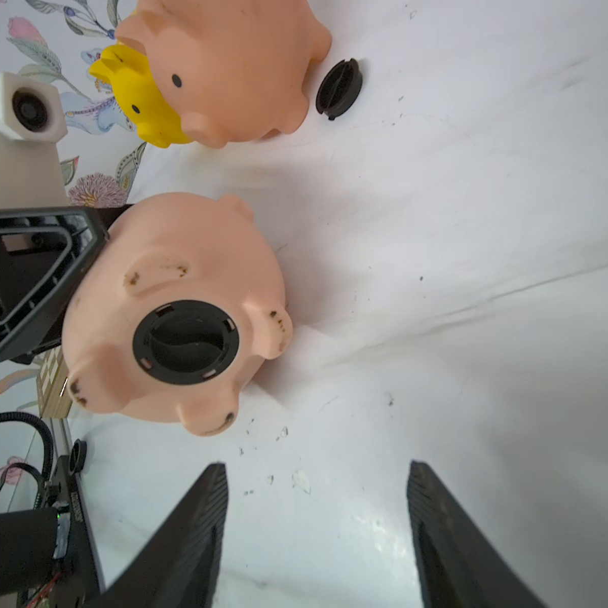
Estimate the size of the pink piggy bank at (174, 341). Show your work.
Real span ≈ 9.9 cm
Edge pixels: (157, 421), (207, 198)
Span in the image = sqrt((207 - 157)^2 + (421 - 198)^2) = 229 px
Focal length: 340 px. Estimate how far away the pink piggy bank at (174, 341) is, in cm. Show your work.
Depth = focal length * real span / span in the image = 340 * 9.9 / 229 = 14.7 cm
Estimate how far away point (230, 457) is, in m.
0.21
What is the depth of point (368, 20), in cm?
21.9
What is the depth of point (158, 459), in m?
0.27
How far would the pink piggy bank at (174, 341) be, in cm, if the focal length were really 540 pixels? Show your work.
Depth = focal length * real span / span in the image = 540 * 9.9 / 229 = 23.3 cm
